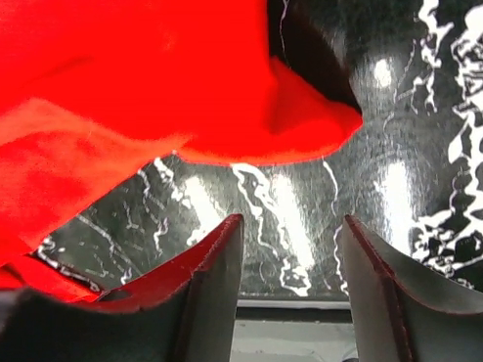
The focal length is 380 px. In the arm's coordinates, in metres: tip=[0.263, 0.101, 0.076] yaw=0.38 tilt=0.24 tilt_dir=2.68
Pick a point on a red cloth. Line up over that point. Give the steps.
Red cloth: pixel (123, 43)
Going straight down, the gripper lands at: (313, 130)
Offset right in the image ≈ -0.089 m
Offset up in the image ≈ 0.044 m
Image right, in the arm's axes = (cos(yaw), sin(yaw)) = (cos(0.38), sin(0.38)) = (0.929, 0.371)
Image up, in the arm's axes = (-sin(yaw), cos(yaw)) = (-0.371, 0.929)
Move = offset right × image right + offset up × image up = -0.089 × (0.929, 0.371) + 0.044 × (-0.371, 0.929) = (-0.099, 0.008) m
New position = tip + move = (0.263, 0.101) + (-0.099, 0.008) = (0.164, 0.109) m
Distance to move = √((-0.099)² + 0.008²) = 0.099 m
Lined up before the move (within 0.02 m)? 0.099 ≥ 0.02, so no
